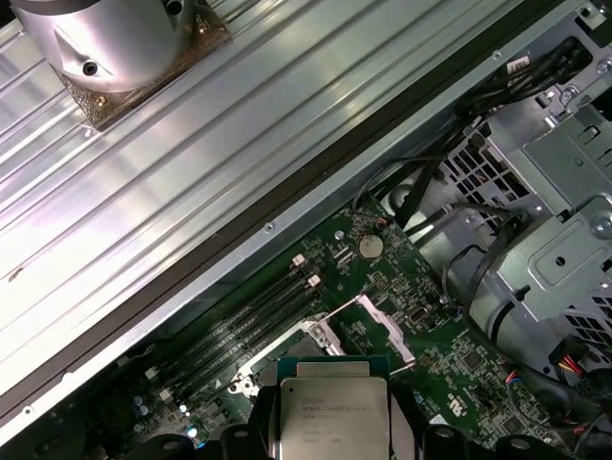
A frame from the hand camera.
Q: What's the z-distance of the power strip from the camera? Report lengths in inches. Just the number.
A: Power strip not visible
